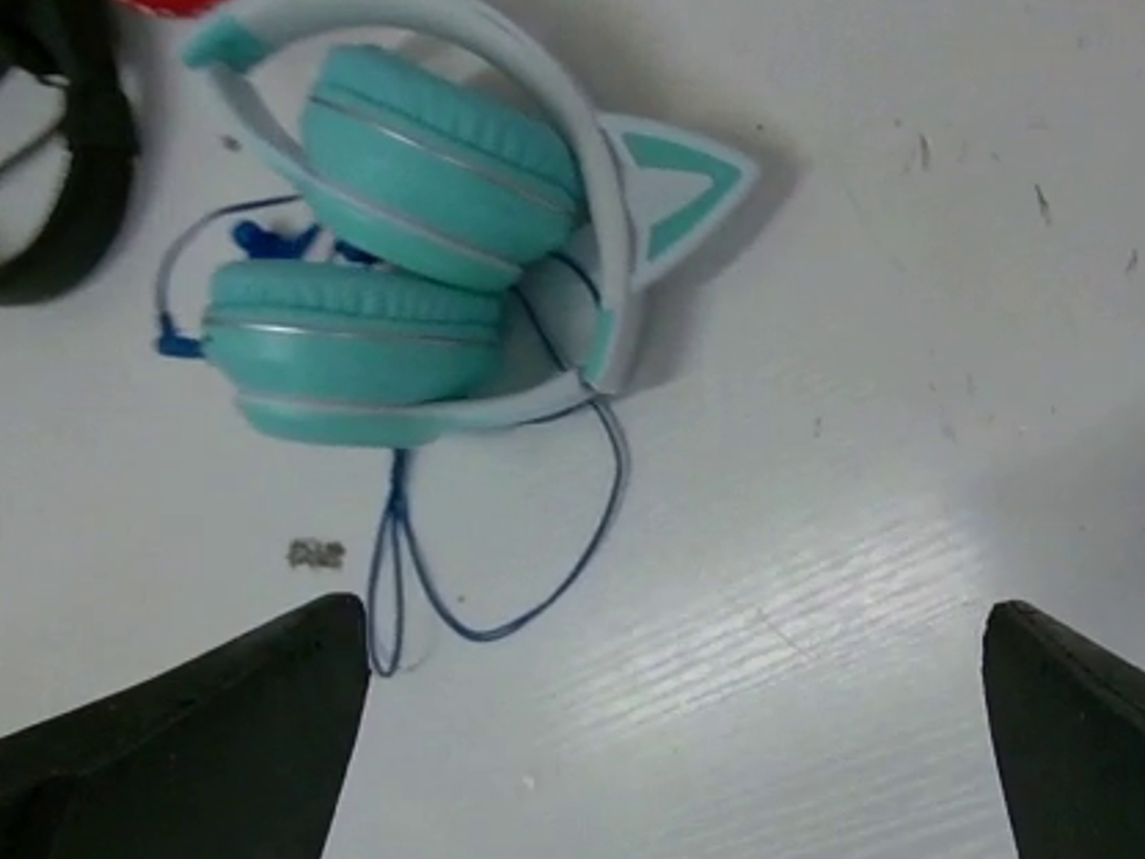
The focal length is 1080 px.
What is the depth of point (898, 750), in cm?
30.6
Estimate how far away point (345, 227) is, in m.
0.304
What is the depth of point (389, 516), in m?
0.389
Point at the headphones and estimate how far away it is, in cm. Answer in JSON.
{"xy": [452, 188], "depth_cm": 29.3}
